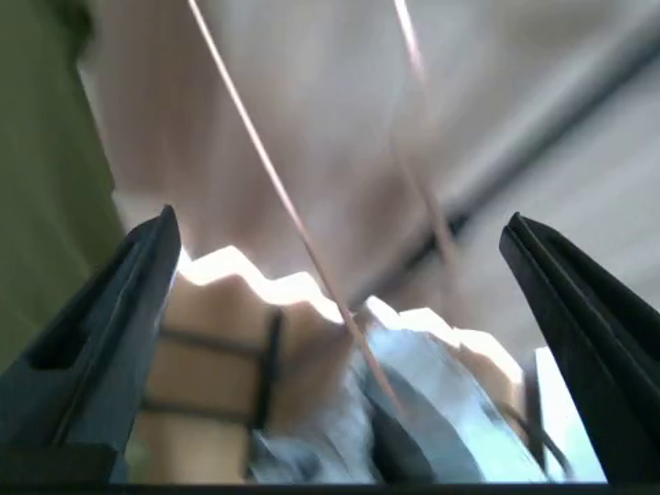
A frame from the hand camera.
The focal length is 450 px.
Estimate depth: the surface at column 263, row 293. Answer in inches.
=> Roughly 41.9 in from the viewpoint.
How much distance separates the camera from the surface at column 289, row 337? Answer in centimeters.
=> Approximately 105.0 cm.
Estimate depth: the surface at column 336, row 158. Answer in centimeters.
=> That's 66.6 cm.
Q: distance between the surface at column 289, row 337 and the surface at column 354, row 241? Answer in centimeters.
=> My estimate is 31.2 cm.
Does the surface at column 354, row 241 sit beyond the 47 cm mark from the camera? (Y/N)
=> Y.
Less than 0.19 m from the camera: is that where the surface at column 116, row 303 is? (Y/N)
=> Y.
